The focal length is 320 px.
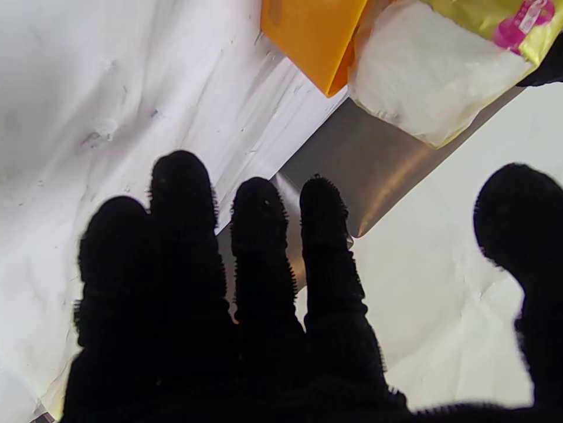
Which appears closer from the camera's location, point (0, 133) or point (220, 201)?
point (0, 133)

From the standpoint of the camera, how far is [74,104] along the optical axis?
0.436ft

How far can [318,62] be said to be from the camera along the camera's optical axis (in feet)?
0.563

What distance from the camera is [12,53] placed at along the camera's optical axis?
3.90 inches

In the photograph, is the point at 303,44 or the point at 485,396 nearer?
the point at 303,44

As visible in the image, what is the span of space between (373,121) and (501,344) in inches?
15.68

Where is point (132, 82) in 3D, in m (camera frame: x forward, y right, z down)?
(0.149, -0.071, -0.062)

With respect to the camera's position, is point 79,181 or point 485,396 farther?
point 485,396

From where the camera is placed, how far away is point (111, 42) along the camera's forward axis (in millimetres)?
125

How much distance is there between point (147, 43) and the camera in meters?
0.139

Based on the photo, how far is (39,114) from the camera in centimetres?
12.3

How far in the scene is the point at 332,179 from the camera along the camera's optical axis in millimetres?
555

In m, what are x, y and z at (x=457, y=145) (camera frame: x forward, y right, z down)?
(0.524, 0.279, -0.105)

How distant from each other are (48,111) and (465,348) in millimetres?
595

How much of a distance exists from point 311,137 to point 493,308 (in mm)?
392

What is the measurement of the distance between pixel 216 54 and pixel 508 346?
576mm

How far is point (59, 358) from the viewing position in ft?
1.310
